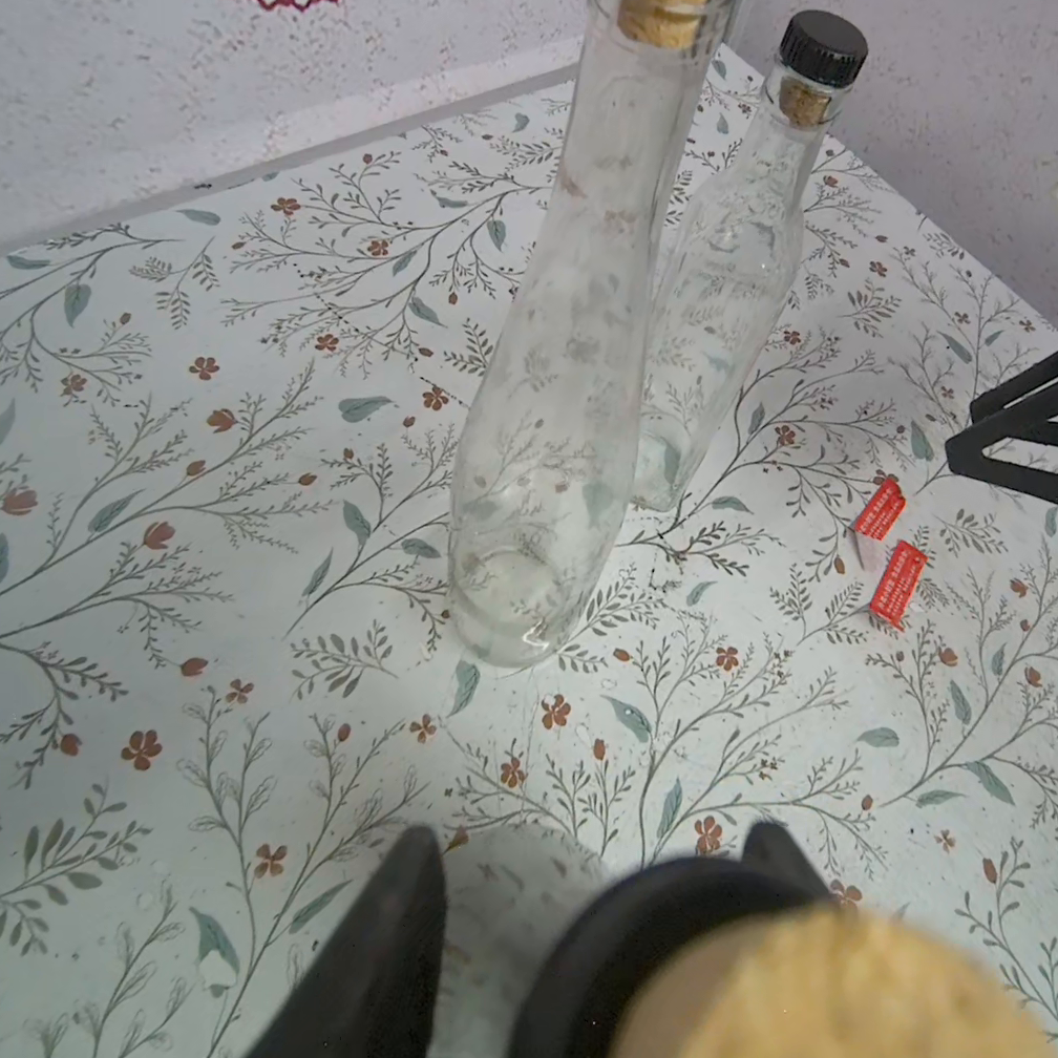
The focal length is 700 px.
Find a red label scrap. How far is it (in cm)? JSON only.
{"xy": [907, 563], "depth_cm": 45.3}
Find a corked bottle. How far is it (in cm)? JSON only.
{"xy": [550, 431], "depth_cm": 22.6}
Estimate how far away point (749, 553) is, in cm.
43.6
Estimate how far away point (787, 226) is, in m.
0.29
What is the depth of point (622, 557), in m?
0.42
